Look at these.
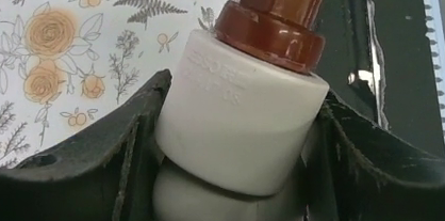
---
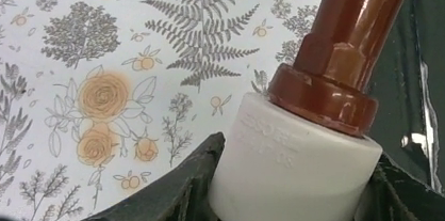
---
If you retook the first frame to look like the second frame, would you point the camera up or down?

Up.

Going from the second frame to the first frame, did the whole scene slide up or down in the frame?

Up.

